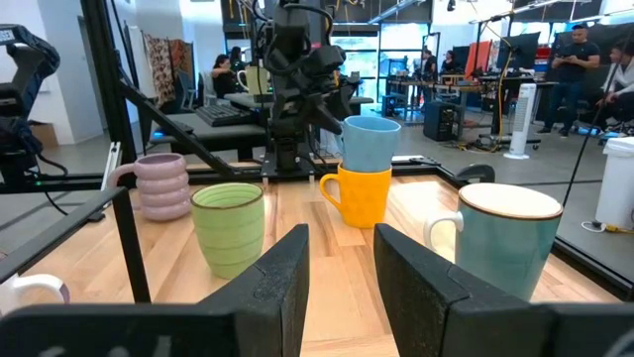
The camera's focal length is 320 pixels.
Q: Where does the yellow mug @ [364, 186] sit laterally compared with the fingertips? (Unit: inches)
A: 2.6 to the right
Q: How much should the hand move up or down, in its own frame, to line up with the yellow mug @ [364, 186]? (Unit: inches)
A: 5.1 down
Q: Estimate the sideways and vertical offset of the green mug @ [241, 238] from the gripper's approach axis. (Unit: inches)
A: 3.8 to the left, then 5.5 down
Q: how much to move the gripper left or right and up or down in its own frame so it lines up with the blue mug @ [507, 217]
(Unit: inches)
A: 6.7 to the right, then 3.2 down
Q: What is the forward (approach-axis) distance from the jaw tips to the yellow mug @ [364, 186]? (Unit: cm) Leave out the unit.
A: 37.6
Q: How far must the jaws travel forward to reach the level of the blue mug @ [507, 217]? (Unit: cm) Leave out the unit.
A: 17.4
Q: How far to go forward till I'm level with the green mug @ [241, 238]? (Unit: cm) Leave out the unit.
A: 23.7
